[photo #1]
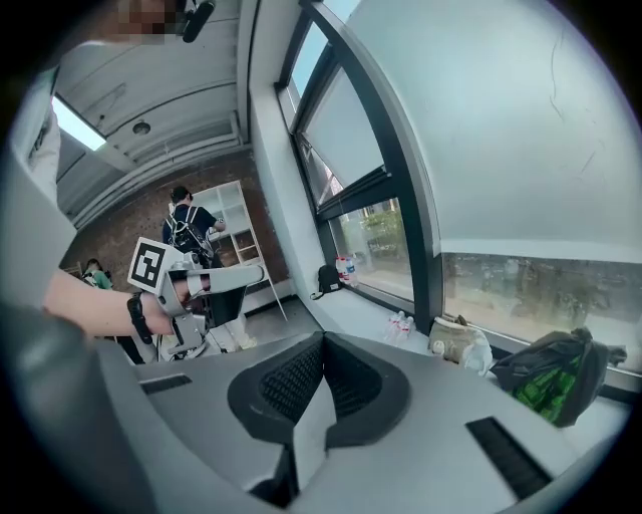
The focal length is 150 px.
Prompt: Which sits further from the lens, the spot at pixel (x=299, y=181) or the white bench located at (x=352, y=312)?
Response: the spot at pixel (x=299, y=181)

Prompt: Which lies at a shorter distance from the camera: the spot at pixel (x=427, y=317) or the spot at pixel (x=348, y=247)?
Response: the spot at pixel (x=427, y=317)

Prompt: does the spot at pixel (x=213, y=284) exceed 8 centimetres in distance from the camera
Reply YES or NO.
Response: YES

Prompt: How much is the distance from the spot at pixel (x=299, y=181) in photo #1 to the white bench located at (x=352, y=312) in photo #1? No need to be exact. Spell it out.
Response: one hundred fifteen centimetres

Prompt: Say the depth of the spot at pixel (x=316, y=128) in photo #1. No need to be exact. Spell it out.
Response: one hundred two centimetres

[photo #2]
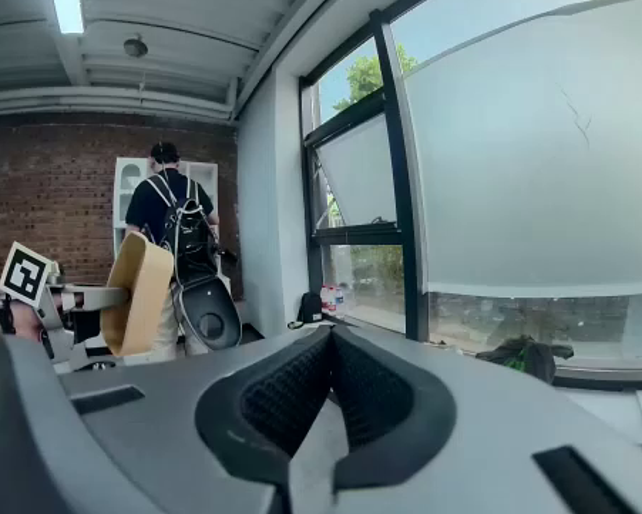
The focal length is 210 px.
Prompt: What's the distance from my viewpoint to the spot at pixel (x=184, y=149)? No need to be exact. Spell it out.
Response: two hundred four centimetres

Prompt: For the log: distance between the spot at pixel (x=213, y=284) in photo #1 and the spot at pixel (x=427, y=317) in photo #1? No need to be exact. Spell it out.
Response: seventy-one centimetres

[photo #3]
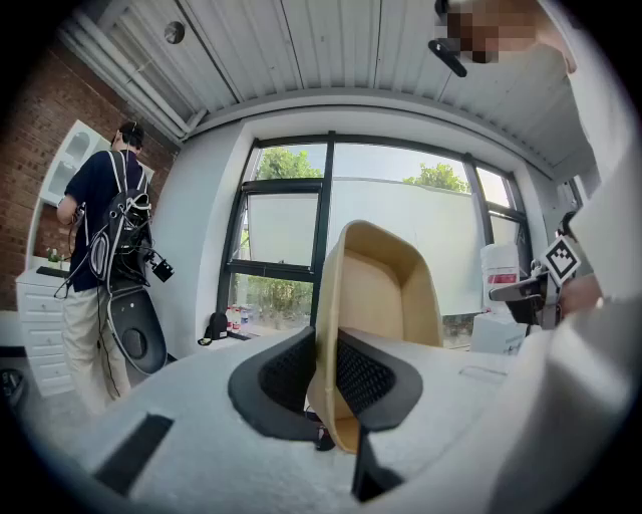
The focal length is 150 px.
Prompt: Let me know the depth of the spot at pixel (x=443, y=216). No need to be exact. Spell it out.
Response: one hundred twenty-four centimetres

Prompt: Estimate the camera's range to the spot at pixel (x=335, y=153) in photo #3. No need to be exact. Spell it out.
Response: one hundred forty-nine centimetres

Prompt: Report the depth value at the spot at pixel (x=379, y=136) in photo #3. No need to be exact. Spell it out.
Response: one hundred forty-two centimetres

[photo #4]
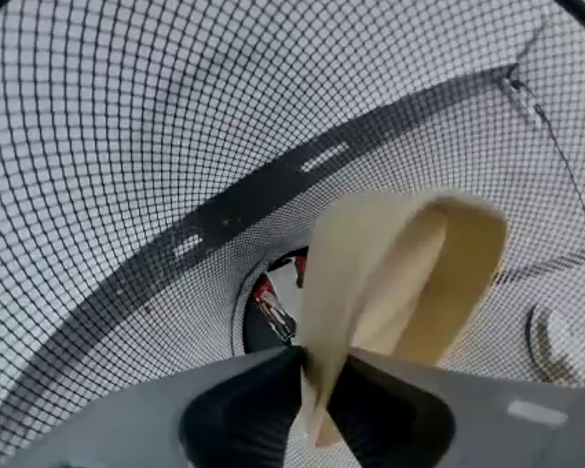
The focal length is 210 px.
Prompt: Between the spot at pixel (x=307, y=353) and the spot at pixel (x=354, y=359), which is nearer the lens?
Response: the spot at pixel (x=354, y=359)

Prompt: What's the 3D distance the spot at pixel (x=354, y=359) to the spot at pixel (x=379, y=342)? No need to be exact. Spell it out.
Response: eight centimetres

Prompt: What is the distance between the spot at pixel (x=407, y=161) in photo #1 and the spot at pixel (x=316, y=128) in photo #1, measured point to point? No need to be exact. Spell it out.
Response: one hundred centimetres

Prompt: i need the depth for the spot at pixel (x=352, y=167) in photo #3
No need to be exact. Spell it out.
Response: one hundred forty-four centimetres

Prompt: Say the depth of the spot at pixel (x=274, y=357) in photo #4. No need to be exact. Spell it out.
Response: eight centimetres

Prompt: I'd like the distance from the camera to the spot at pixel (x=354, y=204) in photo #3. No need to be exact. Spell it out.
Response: one hundred thirty-seven centimetres

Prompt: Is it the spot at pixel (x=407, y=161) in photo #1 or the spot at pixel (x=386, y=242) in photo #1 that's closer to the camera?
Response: the spot at pixel (x=407, y=161) in photo #1

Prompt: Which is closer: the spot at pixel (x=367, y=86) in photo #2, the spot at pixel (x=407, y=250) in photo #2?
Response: the spot at pixel (x=407, y=250) in photo #2

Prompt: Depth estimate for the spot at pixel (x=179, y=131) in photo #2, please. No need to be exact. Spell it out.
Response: one hundred ninety-seven centimetres

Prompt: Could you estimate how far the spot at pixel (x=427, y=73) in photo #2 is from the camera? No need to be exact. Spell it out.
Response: eighty-five centimetres

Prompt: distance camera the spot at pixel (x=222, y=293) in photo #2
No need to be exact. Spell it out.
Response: one hundred twenty-eight centimetres

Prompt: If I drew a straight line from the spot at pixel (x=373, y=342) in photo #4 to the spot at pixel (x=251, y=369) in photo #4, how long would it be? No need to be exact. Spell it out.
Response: ten centimetres

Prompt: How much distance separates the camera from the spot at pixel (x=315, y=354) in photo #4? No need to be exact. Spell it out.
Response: nine centimetres

